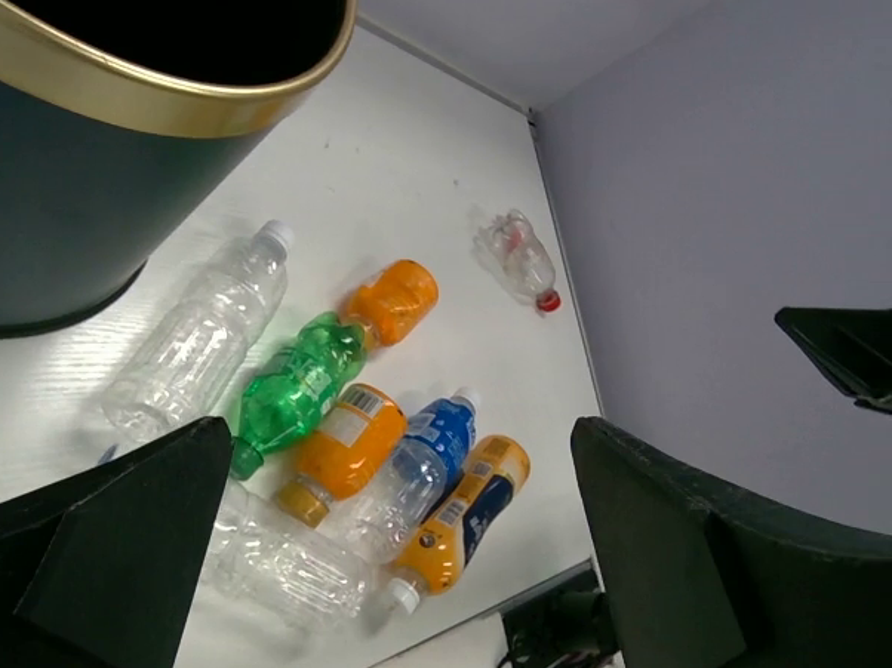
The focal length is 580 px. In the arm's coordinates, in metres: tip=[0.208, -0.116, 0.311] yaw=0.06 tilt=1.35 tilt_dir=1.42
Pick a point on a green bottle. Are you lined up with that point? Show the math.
Green bottle: at (288, 399)
Where the gripper would land if lowered straight down: (69, 524)
Offset right in the image ≈ 0.117 m
Offset up in the image ≈ 0.097 m
Image right, in the arm's axes = (cos(yaw), sin(yaw)) = (cos(0.06), sin(0.06)) = (0.998, 0.060)
Image up, in the arm's axes = (-sin(yaw), cos(yaw)) = (-0.060, 0.998)
Move = offset right × image right + offset up × image up = 0.117 × (0.998, 0.060) + 0.097 × (-0.060, 0.998) = (0.111, 0.104) m
Target = tip + move = (0.208, -0.116) + (0.111, 0.104) = (0.319, -0.012) m
Distance to move = √(0.111² + 0.104²) = 0.152 m
Lined up (within 0.02 m)? 0.152 ≥ 0.02, so no
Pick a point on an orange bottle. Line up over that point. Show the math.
Orange bottle: at (340, 458)
Where the gripper would land if lowered straight down: (69, 524)
Offset right in the image ≈ 0.165 m
Offset up in the image ≈ 0.059 m
Image right, in the arm's axes = (cos(yaw), sin(yaw)) = (cos(0.06), sin(0.06)) = (0.998, 0.060)
Image up, in the arm's axes = (-sin(yaw), cos(yaw)) = (-0.060, 0.998)
Move = offset right × image right + offset up × image up = 0.165 × (0.998, 0.060) + 0.059 × (-0.060, 0.998) = (0.161, 0.069) m
Target = tip + move = (0.208, -0.116) + (0.161, 0.069) = (0.369, -0.047) m
Distance to move = √(0.161² + 0.069²) = 0.175 m
Lined up before moving (within 0.02 m)? 0.175 ≥ 0.02, so no
